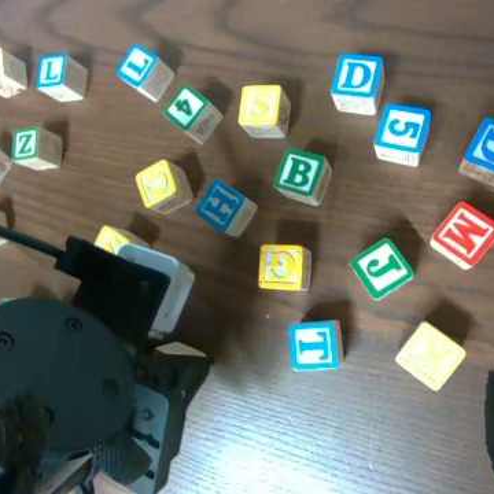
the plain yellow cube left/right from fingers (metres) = 0.106 to the right
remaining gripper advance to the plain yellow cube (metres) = 0.145
